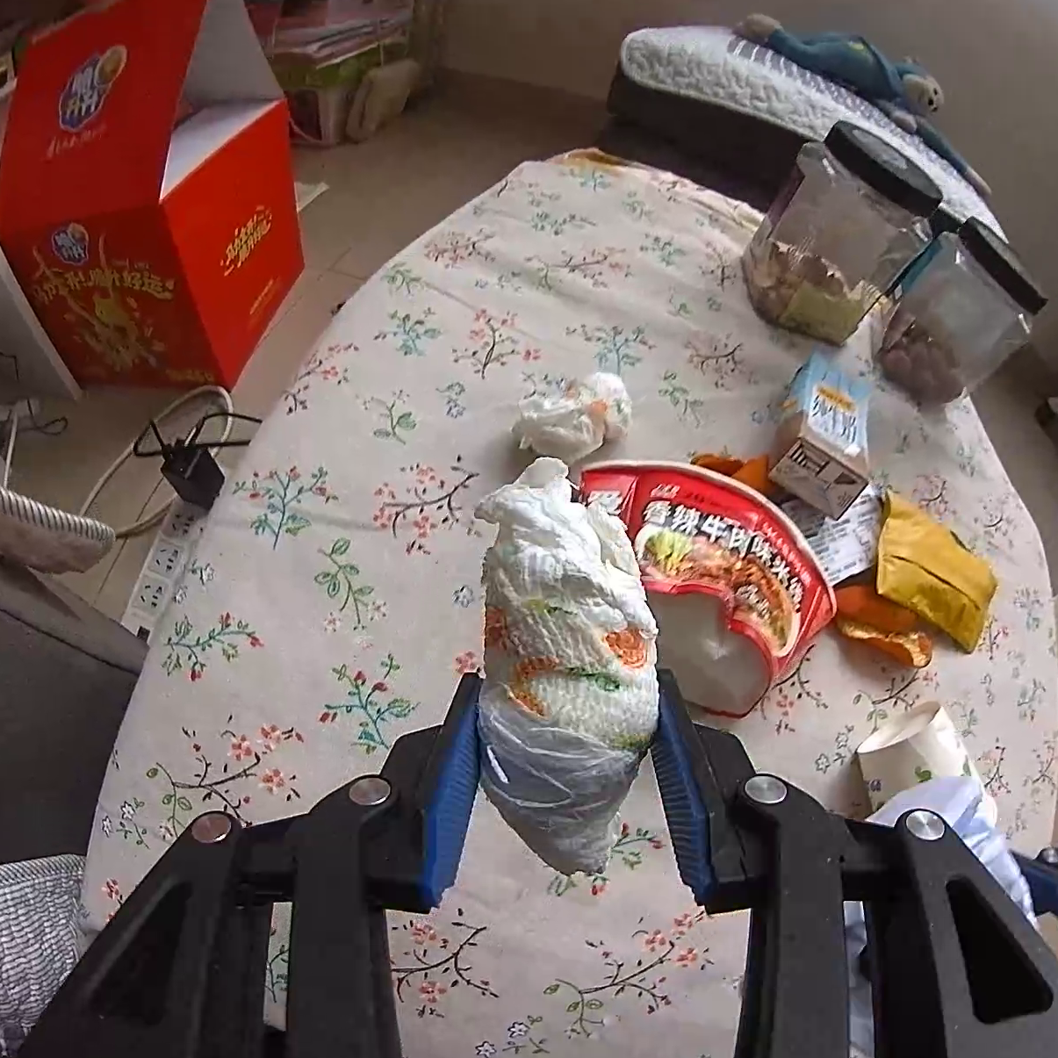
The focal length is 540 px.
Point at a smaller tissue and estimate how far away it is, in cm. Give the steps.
Pixel: (571, 425)
Edges: (562, 392), (587, 454)
Span in pixels = √((587 - 562)² + (454 - 392)²) = 67 px
Actual span ≈ 3.3 cm
Distance = focal length × actual span / span in pixels = 540 × 3.3 / 67 = 26.6 cm
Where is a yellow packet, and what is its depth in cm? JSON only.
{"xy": [927, 572], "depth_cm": 27.6}
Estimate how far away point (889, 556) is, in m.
0.278
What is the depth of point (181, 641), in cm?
20.3
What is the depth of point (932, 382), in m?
0.371
